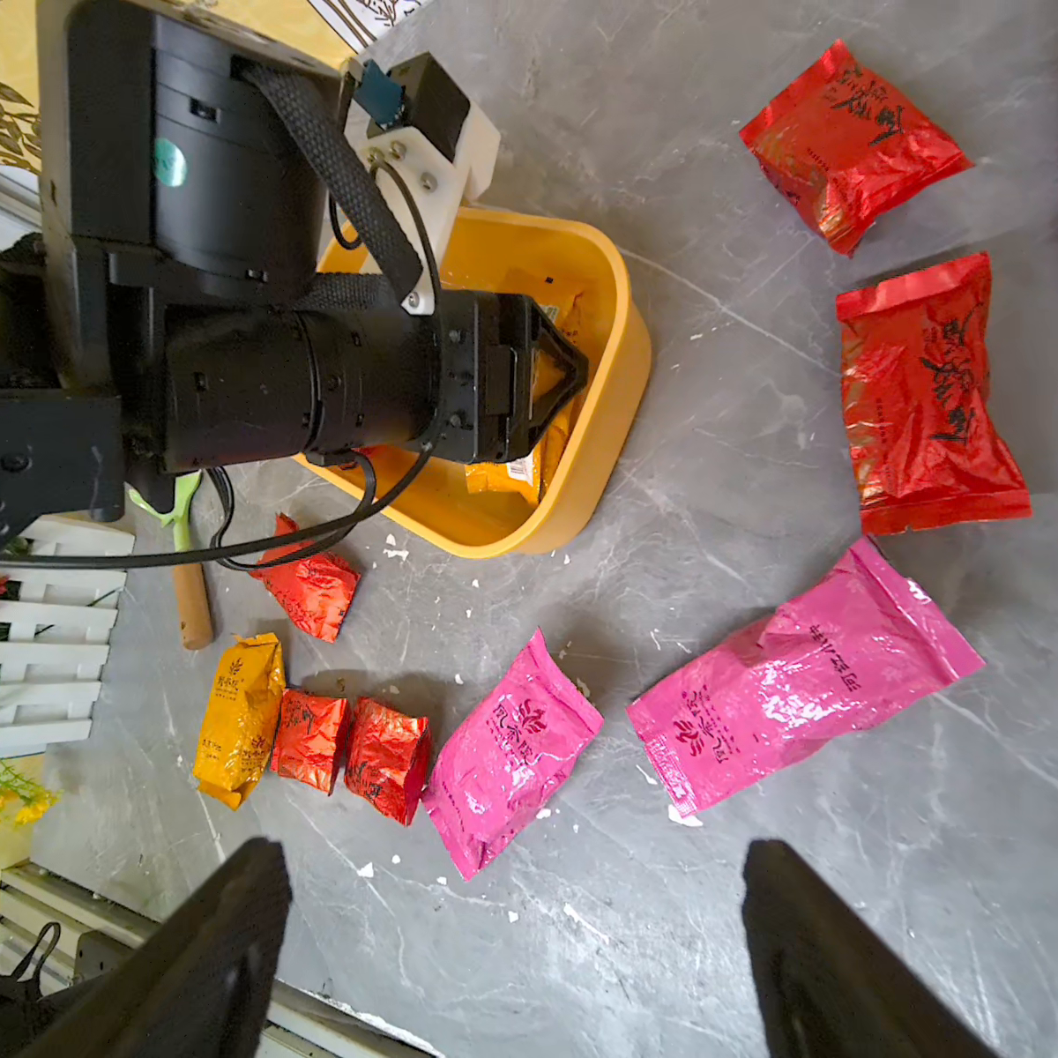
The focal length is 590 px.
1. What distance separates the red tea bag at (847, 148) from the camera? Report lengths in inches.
10.2 inches
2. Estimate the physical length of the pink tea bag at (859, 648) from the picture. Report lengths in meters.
0.134 meters
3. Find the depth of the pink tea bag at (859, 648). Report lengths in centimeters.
22.0 centimeters
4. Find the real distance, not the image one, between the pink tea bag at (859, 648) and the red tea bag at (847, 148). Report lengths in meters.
0.201 meters
